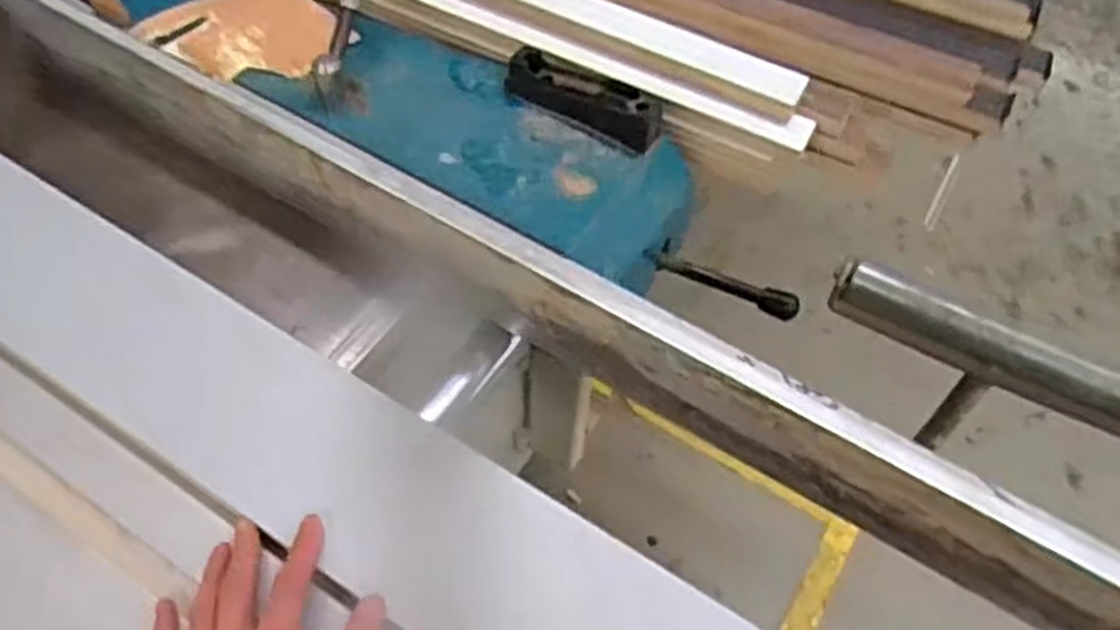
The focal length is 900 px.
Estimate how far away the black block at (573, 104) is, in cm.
73.8
